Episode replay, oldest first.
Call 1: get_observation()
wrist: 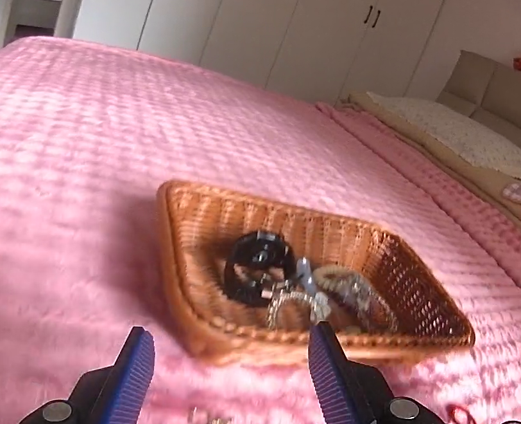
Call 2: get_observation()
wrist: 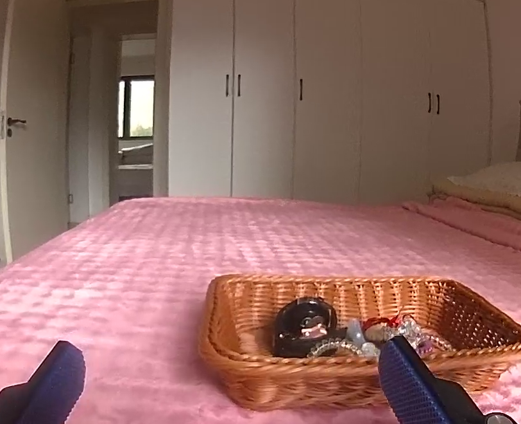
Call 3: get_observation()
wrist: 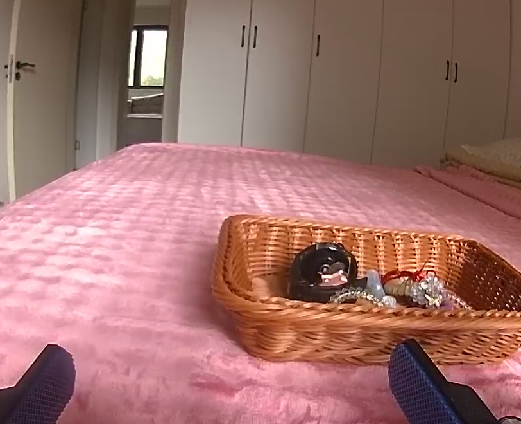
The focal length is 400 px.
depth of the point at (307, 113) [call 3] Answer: ~2.19 m
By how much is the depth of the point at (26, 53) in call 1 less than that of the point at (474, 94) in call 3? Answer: 1.35 m
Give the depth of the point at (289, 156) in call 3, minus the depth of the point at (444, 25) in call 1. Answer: -0.79 m
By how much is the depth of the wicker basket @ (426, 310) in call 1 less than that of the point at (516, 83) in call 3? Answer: 1.72 m
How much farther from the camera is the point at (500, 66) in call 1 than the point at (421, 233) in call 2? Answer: 0.60 m
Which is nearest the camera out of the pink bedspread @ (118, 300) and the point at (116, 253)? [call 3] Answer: The pink bedspread @ (118, 300)
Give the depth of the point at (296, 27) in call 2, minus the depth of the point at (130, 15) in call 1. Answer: 0.35 m
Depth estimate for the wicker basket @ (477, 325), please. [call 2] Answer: ~0.35 m
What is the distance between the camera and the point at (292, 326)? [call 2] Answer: ~0.37 m
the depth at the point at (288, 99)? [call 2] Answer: ~2.20 m
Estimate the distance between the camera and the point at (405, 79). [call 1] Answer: ~2.47 m
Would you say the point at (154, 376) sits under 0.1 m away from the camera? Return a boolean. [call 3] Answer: False
